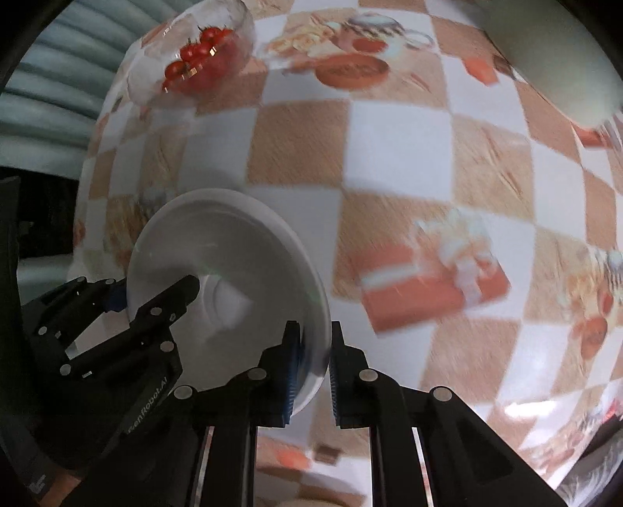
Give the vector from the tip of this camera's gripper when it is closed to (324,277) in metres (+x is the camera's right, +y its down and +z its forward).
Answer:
(0.006, -0.028, 0.011)

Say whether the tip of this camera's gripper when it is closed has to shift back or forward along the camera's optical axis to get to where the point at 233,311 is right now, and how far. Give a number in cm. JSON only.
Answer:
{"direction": "forward", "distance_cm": 2.8}

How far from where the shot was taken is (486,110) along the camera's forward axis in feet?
0.351

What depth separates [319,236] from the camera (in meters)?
0.139

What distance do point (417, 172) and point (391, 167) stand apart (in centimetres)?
1.6

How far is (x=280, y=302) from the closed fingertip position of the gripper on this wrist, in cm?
2.9

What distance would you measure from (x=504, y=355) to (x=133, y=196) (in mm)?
333

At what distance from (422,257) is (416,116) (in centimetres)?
9.0

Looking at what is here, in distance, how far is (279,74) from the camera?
140mm

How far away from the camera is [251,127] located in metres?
0.146

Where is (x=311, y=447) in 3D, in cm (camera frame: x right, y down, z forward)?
(-0.1, 14.4, 14.8)

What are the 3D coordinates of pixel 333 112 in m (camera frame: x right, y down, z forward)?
(0.013, -0.098, 0.133)

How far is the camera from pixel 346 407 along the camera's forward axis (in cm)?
6.8

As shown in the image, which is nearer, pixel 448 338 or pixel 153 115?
pixel 448 338

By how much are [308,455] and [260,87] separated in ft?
0.956

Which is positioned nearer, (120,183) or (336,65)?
(336,65)

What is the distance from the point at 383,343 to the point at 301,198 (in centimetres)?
10.0

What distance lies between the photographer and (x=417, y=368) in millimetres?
129

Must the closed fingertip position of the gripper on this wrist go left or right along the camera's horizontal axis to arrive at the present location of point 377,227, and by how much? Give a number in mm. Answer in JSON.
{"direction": "right", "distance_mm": 35}

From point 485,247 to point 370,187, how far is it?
7.9 centimetres

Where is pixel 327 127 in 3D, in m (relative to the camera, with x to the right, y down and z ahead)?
(0.009, -0.086, 0.135)

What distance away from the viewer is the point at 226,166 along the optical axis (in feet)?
0.498

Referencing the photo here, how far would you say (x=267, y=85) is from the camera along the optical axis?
142mm

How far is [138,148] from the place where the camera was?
6.94 inches
